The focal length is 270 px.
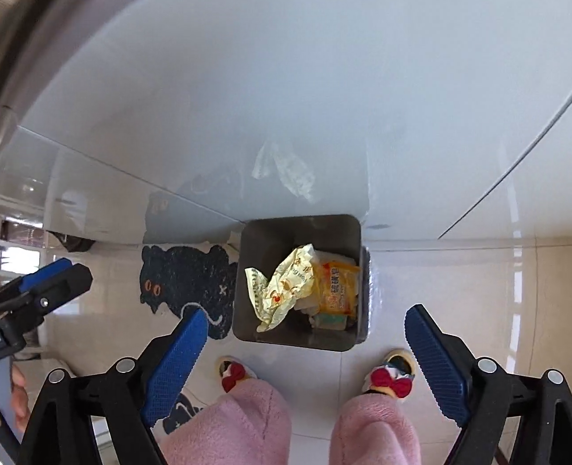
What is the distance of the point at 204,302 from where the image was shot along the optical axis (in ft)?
2.891

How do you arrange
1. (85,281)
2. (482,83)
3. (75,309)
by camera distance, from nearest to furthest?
1. (482,83)
2. (85,281)
3. (75,309)

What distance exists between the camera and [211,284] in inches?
34.70

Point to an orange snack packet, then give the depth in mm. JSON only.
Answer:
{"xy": [338, 289], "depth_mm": 459}

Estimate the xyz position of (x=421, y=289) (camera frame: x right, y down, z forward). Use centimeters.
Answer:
(35.8, 15.1, 65.2)

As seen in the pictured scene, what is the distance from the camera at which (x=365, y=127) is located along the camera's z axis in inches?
6.39

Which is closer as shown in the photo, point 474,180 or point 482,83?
point 482,83

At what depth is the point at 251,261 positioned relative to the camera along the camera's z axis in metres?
0.464

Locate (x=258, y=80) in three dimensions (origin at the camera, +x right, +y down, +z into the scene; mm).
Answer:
(-15, -76, 122)

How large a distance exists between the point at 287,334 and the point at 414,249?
43.0 cm

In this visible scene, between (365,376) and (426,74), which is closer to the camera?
(426,74)

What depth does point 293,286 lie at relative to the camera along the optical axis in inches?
17.65

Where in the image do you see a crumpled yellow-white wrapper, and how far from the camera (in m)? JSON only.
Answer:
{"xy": [285, 287], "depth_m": 0.448}

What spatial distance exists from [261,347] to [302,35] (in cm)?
81.9

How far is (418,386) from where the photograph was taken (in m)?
0.605

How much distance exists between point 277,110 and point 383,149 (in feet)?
0.290

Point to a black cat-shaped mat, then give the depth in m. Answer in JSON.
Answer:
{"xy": [189, 279], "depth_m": 0.919}

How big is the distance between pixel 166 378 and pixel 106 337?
1.420 metres

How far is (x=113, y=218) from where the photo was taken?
50.2 centimetres

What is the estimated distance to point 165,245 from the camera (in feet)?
3.237
